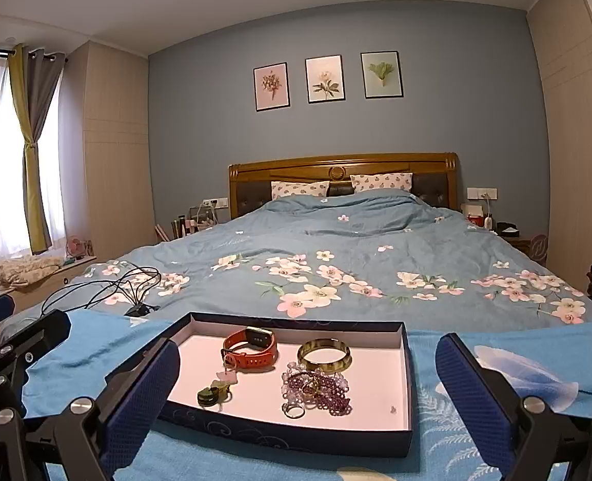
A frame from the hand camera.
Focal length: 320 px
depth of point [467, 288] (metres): 0.732
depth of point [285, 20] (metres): 2.262
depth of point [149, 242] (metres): 2.932
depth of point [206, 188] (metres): 2.764
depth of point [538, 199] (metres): 1.982
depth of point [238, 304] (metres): 0.655
